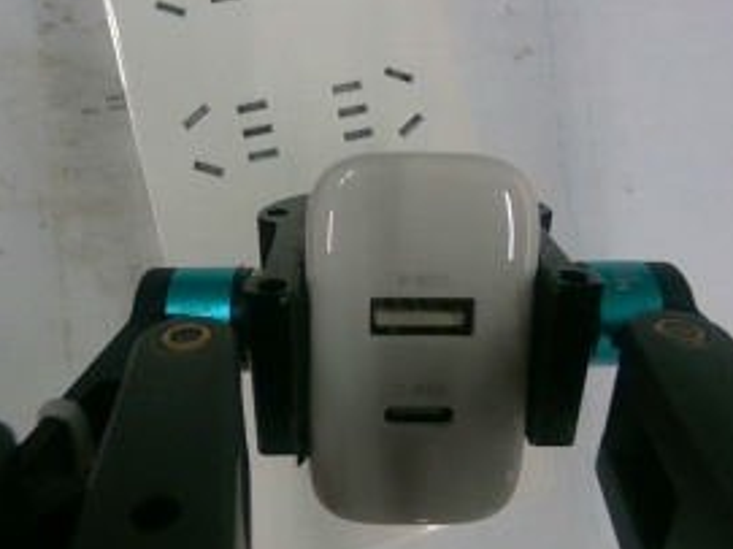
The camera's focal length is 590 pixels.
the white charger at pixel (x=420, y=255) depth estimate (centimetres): 9.0
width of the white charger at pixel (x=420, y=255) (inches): 1.3
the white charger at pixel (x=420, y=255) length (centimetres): 6.0
